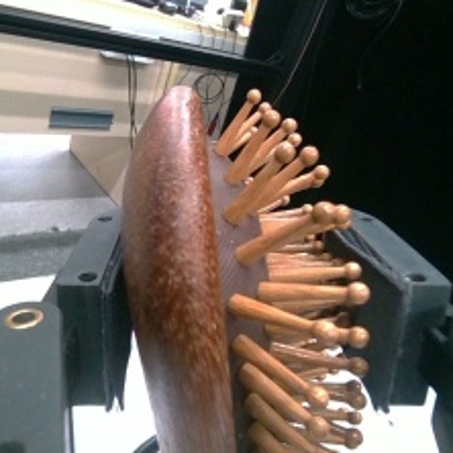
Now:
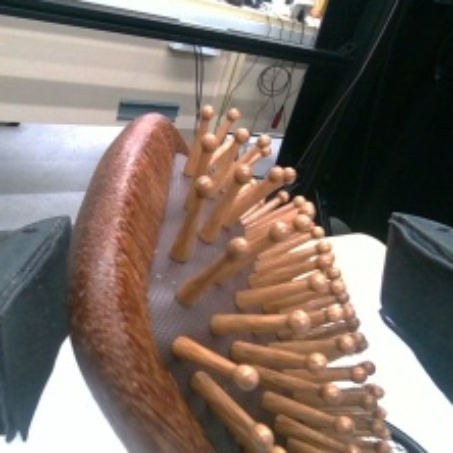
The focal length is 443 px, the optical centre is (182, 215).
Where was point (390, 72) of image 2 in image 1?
[316, 82]
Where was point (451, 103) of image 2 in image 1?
[372, 111]
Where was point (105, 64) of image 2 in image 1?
[34, 70]
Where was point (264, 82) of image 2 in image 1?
[198, 90]
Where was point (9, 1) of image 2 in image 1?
out of view
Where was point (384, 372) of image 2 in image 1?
hidden
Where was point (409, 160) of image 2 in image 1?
[336, 165]
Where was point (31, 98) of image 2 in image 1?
out of view
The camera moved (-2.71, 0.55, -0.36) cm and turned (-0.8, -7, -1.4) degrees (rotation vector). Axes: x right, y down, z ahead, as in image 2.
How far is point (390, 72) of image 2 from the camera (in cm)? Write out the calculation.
Same point in image 1: (316, 82)
Lens distortion: small
Corrected for the turn = (316, 82) rotated by (0.8, 7, 1.4) degrees = (382, 73)
Parallax in x = 382 - 390 = -8 px, too small to triangulate
Estimated depth ≈ 128.5 cm
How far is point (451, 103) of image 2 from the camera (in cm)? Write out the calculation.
Same point in image 1: (372, 111)
Lens distortion: small
Corrected for the turn = (372, 111) rotated by (0.8, 7, 1.4) degrees = (444, 103)
Parallax in x = 444 - 451 = -7 px, too small to triangulate
Estimated depth ≈ 125.6 cm
